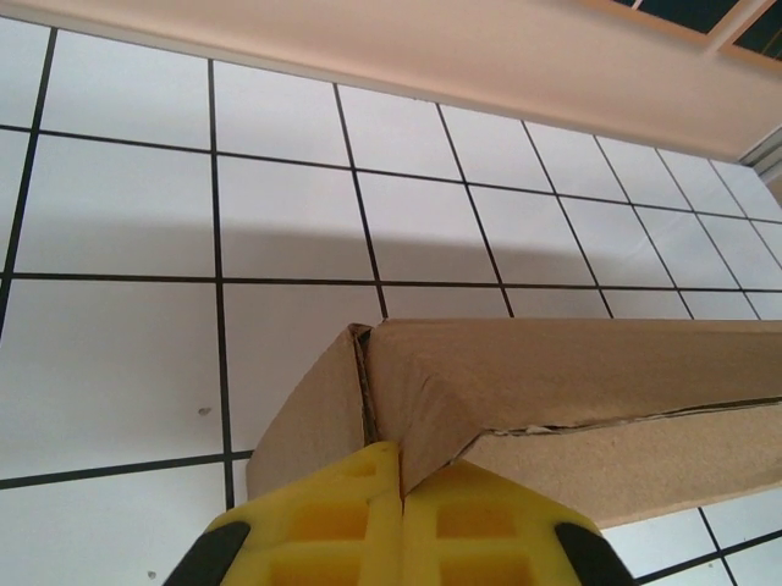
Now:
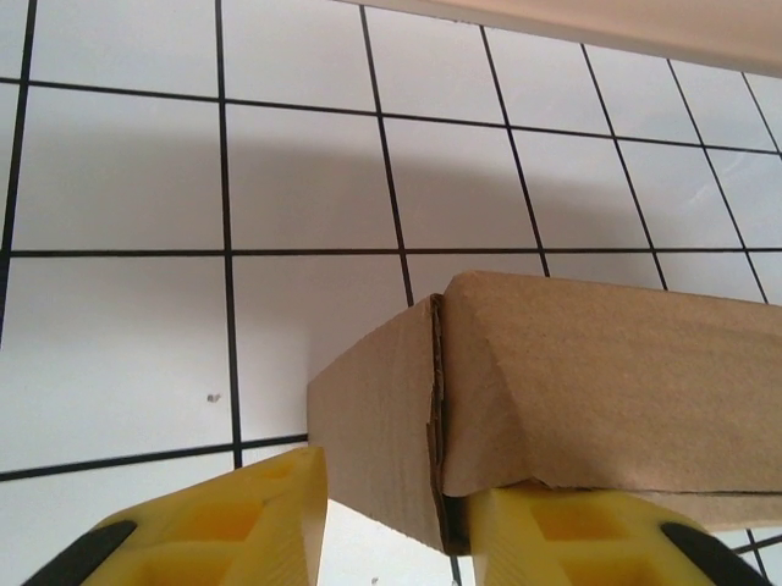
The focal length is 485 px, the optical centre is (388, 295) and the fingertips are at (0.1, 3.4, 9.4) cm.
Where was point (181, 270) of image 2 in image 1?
[175, 296]
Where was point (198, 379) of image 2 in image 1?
[188, 395]
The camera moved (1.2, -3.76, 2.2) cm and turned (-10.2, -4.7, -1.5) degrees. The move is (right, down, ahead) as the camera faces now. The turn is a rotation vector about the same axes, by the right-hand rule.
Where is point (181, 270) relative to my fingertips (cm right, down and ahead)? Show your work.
Same point in image 1: (175, 296)
Lens distortion: small
Without the rotation = (175, 296) rotated by (10.2, 4.7, 1.5) degrees = (219, 205)
Shift in y = 205 - 270 = -65 px
Pixels from centre = 205 - 295 = -90 px
Depth = (focal length * move down - pixels from centre * move ahead) / shift = (485 * (-3.76) - (-90) * 2.2) / (-65) = (-1823.6 - (-198)) / (-65) = -1625.6 / (-65) = 25.0 cm
Right of the camera = (x - centre x) * depth / focal length = (181 - 388) * 25.0 / 485 = -10.7 cm
Down from the camera = (y - centre y) * depth / focal length = (270 - 295) * 25.0 / 485 = -1.3 cm
Offset = (right, down, depth) - fingertips = (-10.7, -1.3, 25.0) - (0.1, 3.4, 9.4) = (-10.8, -4.7, 15.6) cm
If I closed now, would that point be between the fingertips? no
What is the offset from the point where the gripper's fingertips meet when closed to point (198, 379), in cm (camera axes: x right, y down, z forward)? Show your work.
Same point in image 1: (188, 395)
Lens distortion: small
Without the rotation = (188, 395) rotated by (10.2, 4.7, 1.5) degrees = (235, 301)
Shift in y = 301 - 379 = -78 px
Pixels from centre = 301 - 295 = 6 px
Depth = (focal length * move down - pixels from centre * move ahead) / shift = (485 * (-3.76) - 6 * 2.2) / (-78) = (-1823.6 - 13.2) / (-78) = -1836.8 / (-78) = 23.5 cm
Right of the camera = (x - centre x) * depth / focal length = (198 - 388) * 23.5 / 485 = -9.2 cm
Down from the camera = (y - centre y) * depth / focal length = (379 - 295) * 23.5 / 485 = 4.1 cm
Offset = (right, down, depth) - fingertips = (-9.2, 4.1, 23.5) - (0.1, 3.4, 9.4) = (-9.3, 0.7, 14.1) cm
If I closed now, would that point be between the fingertips? no
